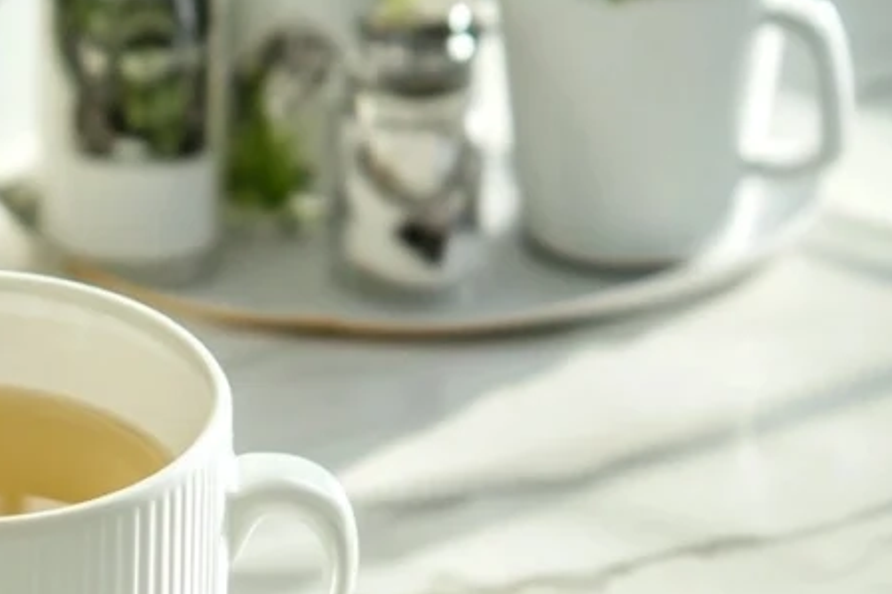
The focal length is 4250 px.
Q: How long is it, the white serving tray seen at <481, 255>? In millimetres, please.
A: 253 mm.
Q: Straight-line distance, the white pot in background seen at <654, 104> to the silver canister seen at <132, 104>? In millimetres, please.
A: 174 mm.
